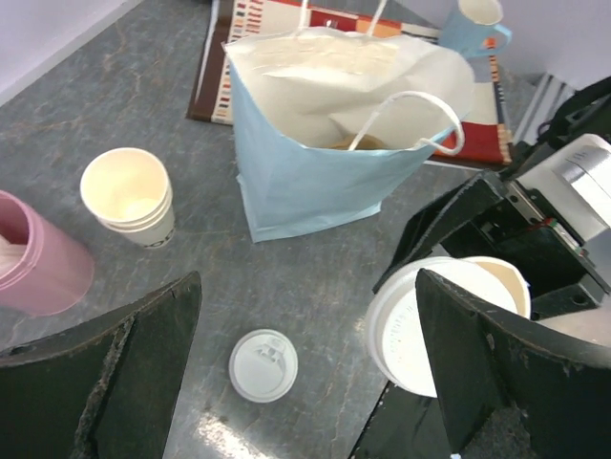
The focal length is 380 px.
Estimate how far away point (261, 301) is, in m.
0.526
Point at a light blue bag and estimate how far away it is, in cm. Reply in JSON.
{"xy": [302, 188], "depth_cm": 38.5}
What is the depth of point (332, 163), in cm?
33.5
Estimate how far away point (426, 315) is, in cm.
13.5
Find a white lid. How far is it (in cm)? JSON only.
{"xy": [263, 358], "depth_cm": 48.2}
